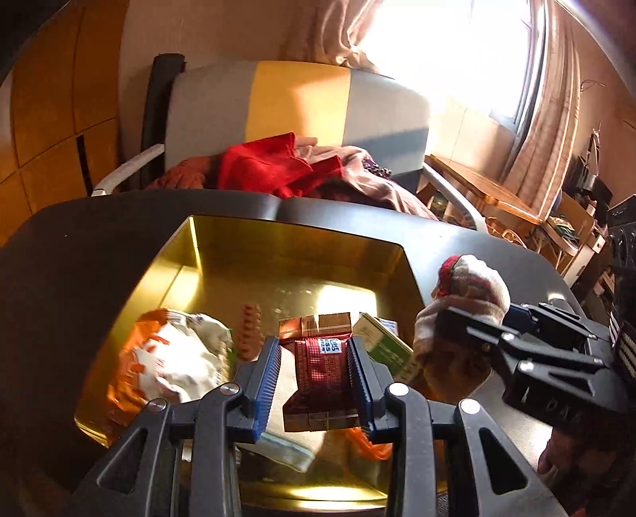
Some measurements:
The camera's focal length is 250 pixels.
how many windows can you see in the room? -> There is one window.
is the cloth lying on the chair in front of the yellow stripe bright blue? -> No, the cloth there is red.
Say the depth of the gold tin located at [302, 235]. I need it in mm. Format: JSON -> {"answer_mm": 296}
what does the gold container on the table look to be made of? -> shiny metal
